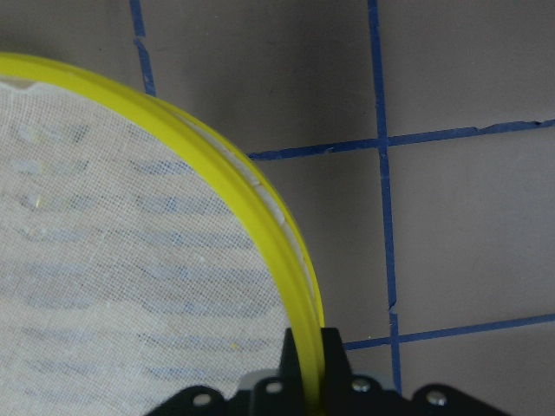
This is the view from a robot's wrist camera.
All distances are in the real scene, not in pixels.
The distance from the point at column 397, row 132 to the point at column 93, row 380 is 362 millimetres.
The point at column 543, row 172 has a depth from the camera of 453 millimetres.
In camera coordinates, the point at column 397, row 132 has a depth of 435 millimetres.
